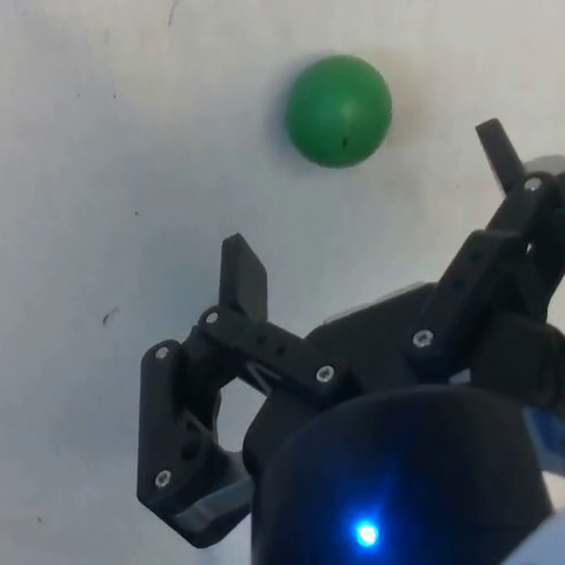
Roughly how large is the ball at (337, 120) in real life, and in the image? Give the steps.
Physical size ≈ 4.4 cm
Endpoints: (337, 54), (337, 167)
Size in the image = 167 - 54 = 113 px
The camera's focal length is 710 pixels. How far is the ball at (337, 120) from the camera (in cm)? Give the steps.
Distance from the camera = focal length × physical size / size in the image = 710 × 4.4 / 113 = 27.6 cm
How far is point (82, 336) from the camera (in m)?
0.406
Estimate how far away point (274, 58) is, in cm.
30.2
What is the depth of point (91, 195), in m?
0.345
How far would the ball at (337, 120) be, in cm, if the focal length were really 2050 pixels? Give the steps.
Distance from the camera = focal length × physical size / size in the image = 2050 × 4.4 / 113 = 79.8 cm
